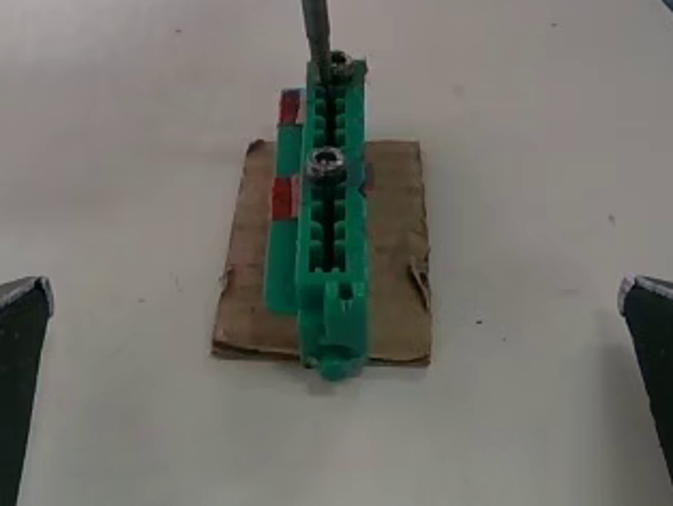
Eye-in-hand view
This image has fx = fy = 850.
The camera is separated from point (236, 136) by 136mm.
Measured from the camera, the small green screw block @ (320, 226) is 108mm away.
Taking depth into account, point (43, 307) and the small green screw block @ (320, 226) are 36mm apart.
Point (236, 136) and point (320, 309) sit about 45mm from each other.
Between point (9, 243) and point (71, 157), the distance is 20mm.
Given point (71, 157) and point (320, 309), the farther one from the lens is point (71, 157).
Between point (324, 324) and point (213, 97), the one that lies farther from the camera is point (213, 97).
